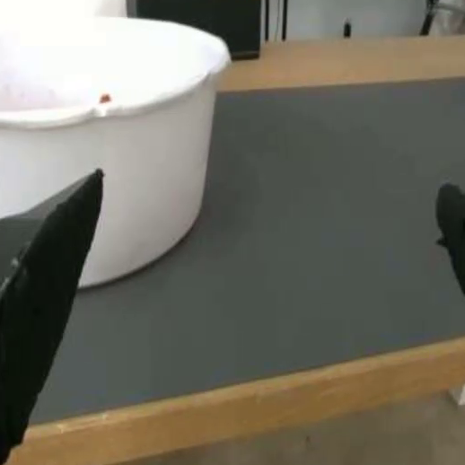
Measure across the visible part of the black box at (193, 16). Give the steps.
Physical size ≈ 20.9 cm
Edge pixels: (128, 16), (260, 16)
Size in the image = 260 - 128 = 132 px
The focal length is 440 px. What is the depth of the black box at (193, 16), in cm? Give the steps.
Depth = focal length × physical size / size in the image = 440 × 20.9 / 132 = 69.7 cm
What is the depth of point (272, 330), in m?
0.255
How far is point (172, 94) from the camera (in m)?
0.254
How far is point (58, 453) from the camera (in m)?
0.210
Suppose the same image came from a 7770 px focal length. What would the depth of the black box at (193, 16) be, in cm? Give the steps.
Depth = focal length × physical size / size in the image = 7770 × 20.9 / 132 = 1230.2 cm
